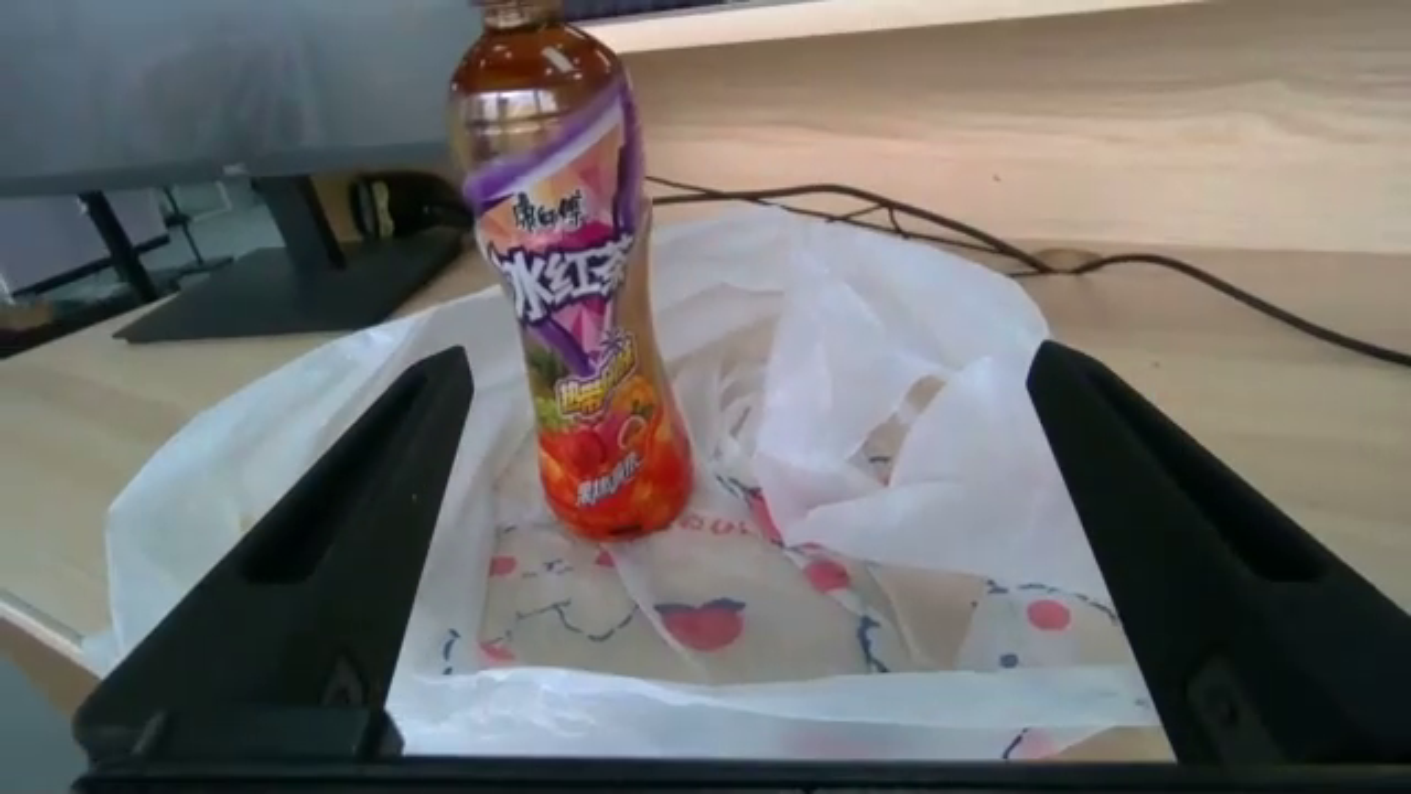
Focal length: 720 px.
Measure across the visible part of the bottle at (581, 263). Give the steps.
Physical size ≈ 5.1 cm
Opposite edges: (500, 279), (647, 252)
Apparent size = √((647 - 500)² + (279 - 252)²) = 149 px
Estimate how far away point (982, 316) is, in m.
0.275
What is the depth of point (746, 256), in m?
0.350
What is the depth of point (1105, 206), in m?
0.481
